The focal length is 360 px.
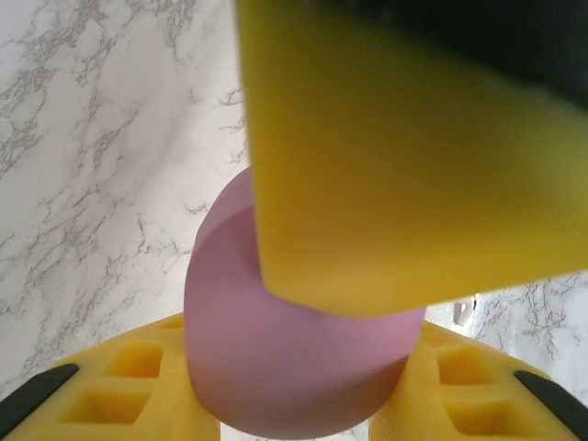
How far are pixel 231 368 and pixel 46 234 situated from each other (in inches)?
12.51

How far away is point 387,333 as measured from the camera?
62mm

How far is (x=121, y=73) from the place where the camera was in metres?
0.328

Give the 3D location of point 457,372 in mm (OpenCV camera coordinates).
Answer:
(31, 28, 66)

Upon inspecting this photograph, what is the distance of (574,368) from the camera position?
280 millimetres

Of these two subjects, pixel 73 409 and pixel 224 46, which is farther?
pixel 224 46

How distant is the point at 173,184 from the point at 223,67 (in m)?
0.117

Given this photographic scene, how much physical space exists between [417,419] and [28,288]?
0.346 m

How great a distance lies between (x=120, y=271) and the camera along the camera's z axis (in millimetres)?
300

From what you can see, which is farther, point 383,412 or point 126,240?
point 126,240

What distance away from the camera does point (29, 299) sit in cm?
29.7

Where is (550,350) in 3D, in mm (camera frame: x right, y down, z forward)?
(206, 104, 283)

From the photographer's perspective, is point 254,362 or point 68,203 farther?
point 68,203

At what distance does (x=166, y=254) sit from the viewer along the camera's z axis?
0.301m

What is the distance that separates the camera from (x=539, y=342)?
0.932 ft

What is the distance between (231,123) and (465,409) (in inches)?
11.80

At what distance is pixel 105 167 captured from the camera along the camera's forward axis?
1.031ft

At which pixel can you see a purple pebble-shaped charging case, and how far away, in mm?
(294, 367), 61 mm
